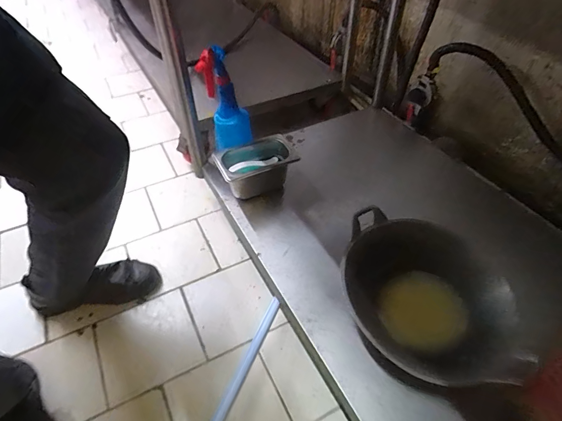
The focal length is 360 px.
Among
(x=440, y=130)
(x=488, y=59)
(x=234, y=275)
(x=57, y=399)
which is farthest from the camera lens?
(x=440, y=130)

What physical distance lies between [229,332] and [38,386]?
1.276ft

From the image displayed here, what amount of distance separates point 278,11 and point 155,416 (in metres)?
2.13

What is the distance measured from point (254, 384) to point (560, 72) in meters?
1.12

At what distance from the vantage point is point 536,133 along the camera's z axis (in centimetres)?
104.7

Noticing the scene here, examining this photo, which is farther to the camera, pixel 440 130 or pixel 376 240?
pixel 440 130

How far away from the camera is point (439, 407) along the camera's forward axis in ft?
1.87

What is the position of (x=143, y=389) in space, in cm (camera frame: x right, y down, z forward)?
(-28.2, 36.7, 74.4)

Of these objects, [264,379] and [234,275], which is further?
[234,275]

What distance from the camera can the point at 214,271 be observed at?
3.105ft

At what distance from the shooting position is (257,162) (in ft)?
2.85

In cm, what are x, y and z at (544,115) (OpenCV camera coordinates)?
(74.5, -26.9, 103.0)

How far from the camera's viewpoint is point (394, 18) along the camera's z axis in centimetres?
134.2

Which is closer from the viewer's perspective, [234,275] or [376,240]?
[376,240]

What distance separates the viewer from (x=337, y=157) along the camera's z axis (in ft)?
3.76

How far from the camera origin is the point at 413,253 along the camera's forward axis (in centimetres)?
71.0

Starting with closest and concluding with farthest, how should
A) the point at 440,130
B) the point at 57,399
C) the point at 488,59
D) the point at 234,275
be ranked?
the point at 57,399
the point at 234,275
the point at 488,59
the point at 440,130

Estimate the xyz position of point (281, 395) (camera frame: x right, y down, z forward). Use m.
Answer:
(0.001, 0.374, 0.734)

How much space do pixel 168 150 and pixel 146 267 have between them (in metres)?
0.55

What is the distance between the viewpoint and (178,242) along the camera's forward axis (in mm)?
1017

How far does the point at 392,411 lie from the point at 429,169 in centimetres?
74.6

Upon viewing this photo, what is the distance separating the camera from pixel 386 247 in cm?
72.0

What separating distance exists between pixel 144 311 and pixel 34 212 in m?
0.37
